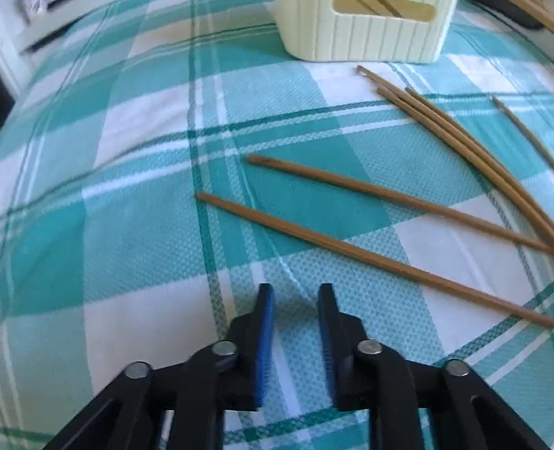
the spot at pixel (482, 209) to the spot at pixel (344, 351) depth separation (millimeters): 68
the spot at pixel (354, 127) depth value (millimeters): 181
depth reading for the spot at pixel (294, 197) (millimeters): 157
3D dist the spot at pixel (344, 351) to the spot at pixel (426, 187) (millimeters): 120
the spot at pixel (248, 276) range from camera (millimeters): 137
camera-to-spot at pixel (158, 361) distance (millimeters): 118
